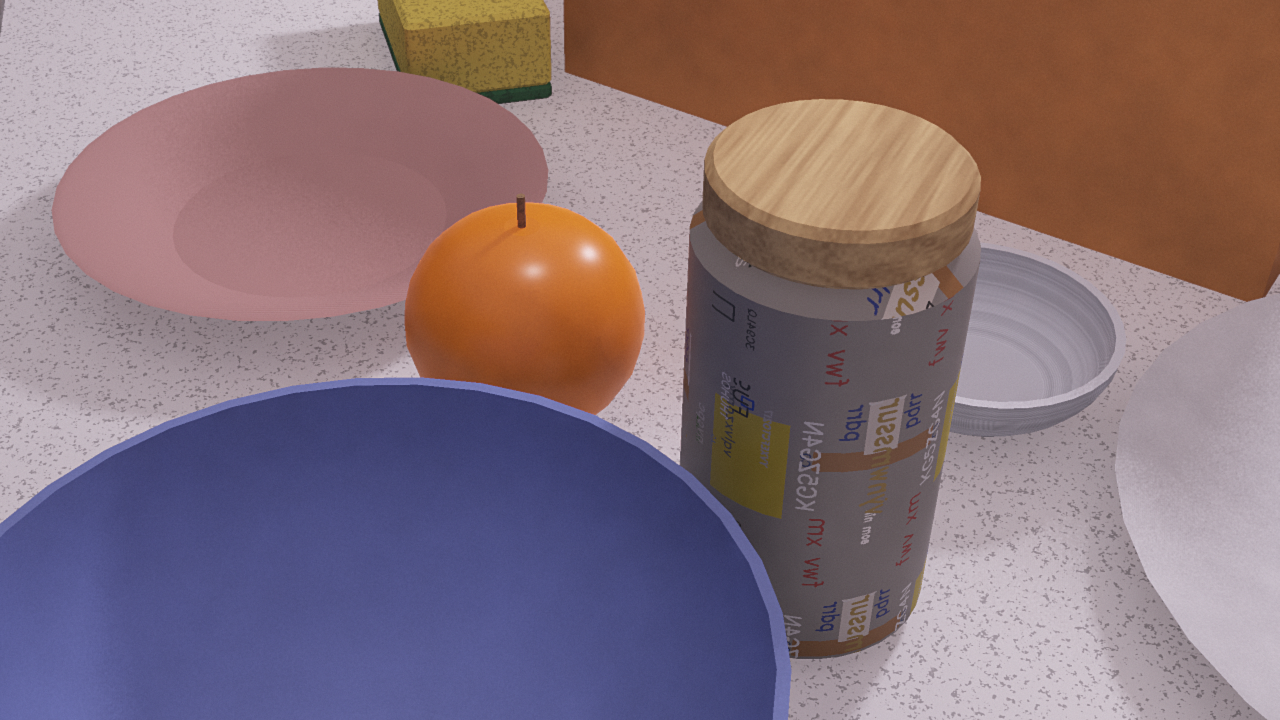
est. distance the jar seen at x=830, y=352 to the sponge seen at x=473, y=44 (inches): 13.0
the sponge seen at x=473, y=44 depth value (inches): 24.4
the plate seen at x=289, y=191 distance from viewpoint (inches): 22.7
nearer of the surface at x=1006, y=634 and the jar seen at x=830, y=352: jar seen at x=830, y=352
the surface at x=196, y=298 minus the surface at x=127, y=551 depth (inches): 5.3
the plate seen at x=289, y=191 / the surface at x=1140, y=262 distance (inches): 12.3
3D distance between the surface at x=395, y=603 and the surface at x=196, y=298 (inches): 6.3
